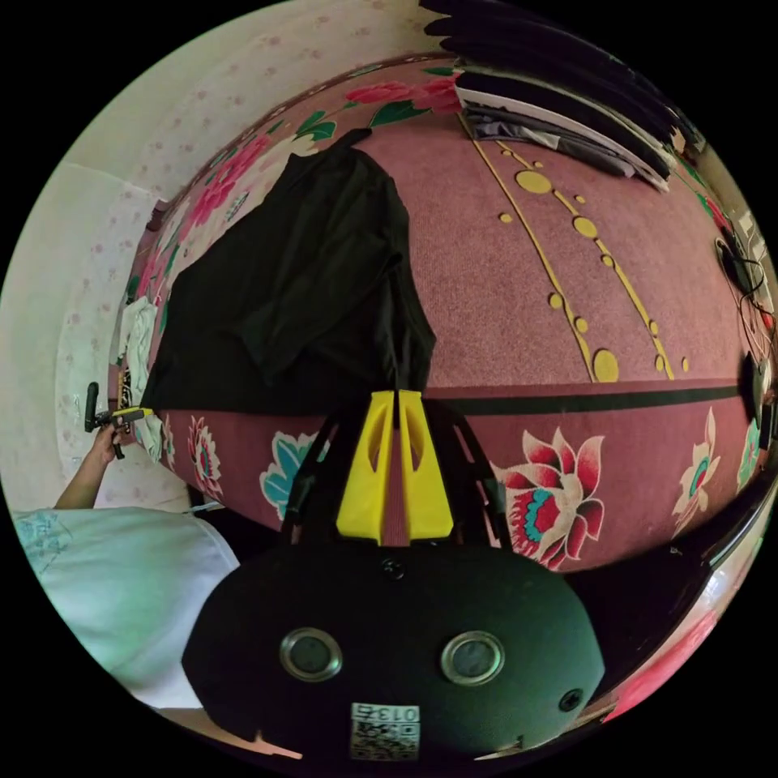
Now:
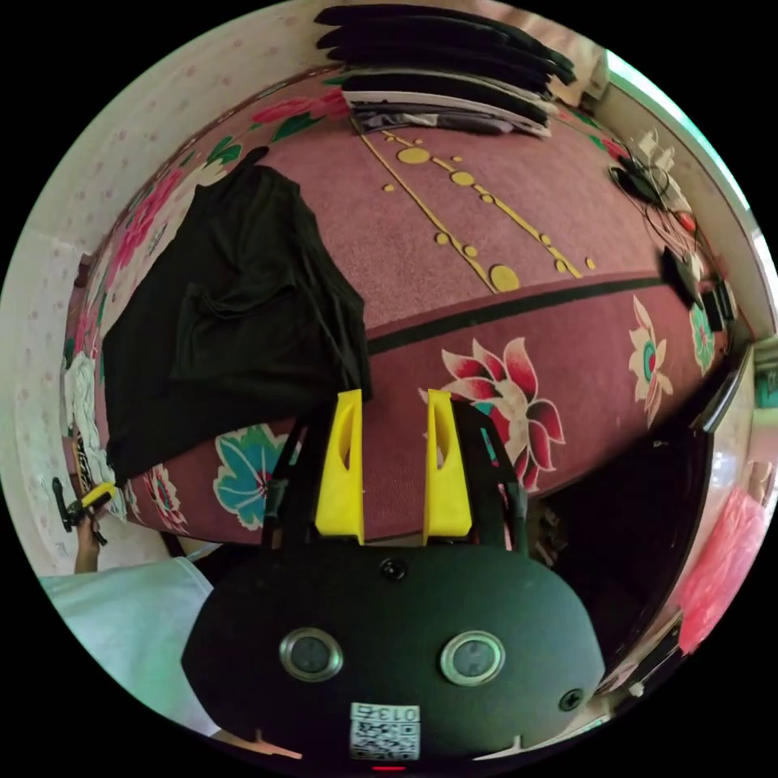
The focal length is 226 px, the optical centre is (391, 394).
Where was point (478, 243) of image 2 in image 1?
[591, 317]
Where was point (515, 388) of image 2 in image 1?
[577, 483]
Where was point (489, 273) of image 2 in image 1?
[593, 357]
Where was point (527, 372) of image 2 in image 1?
[594, 471]
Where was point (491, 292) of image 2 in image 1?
[590, 379]
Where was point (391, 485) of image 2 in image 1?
hidden
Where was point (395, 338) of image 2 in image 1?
[482, 405]
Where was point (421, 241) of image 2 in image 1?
[533, 299]
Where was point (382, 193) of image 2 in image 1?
[497, 223]
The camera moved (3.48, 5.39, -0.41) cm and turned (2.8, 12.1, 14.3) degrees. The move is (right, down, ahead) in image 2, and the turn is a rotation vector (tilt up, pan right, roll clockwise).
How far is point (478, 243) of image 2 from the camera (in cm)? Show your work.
Match in image 1: (591, 317)
Lens distortion: too large to triangulate
Depth ≈ 19.1 cm
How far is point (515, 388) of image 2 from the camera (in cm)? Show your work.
Match in image 1: (577, 483)
Lens distortion: too large to triangulate
Depth ≈ 18.7 cm
